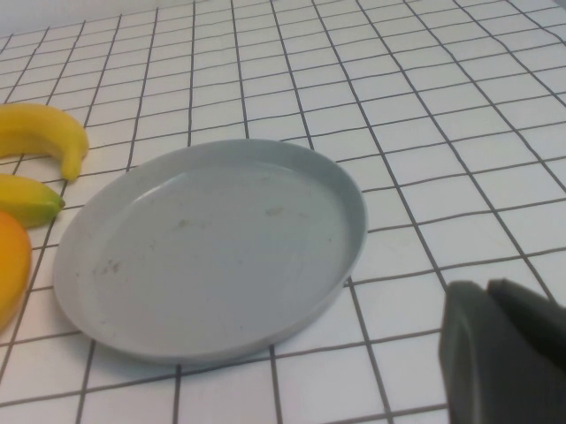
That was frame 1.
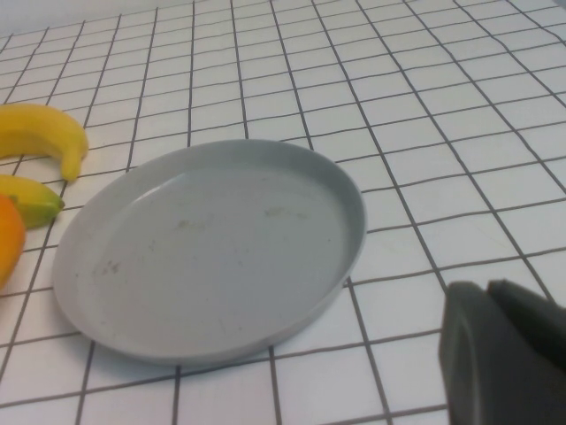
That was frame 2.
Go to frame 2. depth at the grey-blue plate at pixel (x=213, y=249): 13.4 inches
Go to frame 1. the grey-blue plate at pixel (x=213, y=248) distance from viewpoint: 13.4 inches
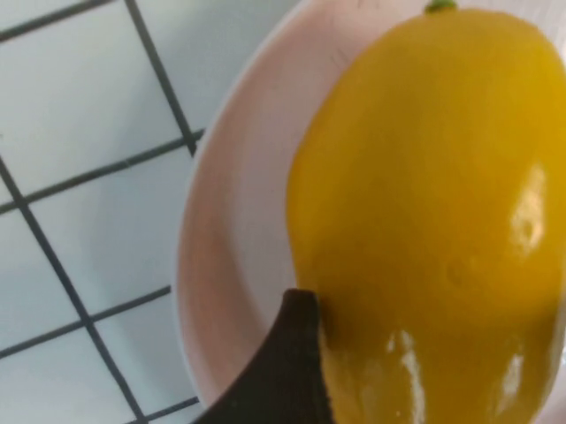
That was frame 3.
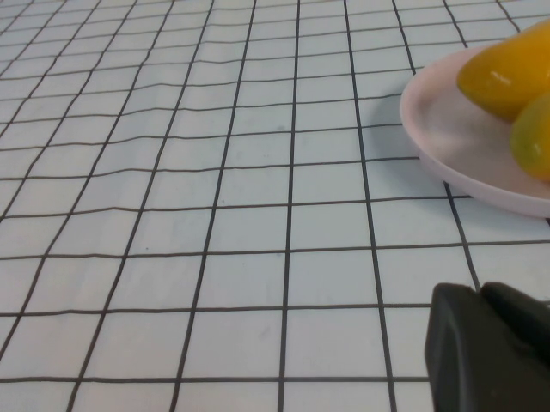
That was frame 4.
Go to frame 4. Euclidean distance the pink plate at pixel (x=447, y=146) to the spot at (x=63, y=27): 18.5 inches
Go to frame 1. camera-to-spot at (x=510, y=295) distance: 4.2 inches
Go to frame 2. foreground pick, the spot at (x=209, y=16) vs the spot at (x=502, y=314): The spot at (x=502, y=314)
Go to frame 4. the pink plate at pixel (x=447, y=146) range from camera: 13.7 inches
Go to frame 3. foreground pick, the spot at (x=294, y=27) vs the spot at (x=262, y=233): The spot at (x=294, y=27)
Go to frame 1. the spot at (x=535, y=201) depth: 13.1 inches
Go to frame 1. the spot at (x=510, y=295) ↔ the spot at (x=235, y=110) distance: 15.5 inches
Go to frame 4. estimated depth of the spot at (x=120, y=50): 21.1 inches
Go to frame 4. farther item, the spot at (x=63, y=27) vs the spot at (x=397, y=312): The spot at (x=63, y=27)
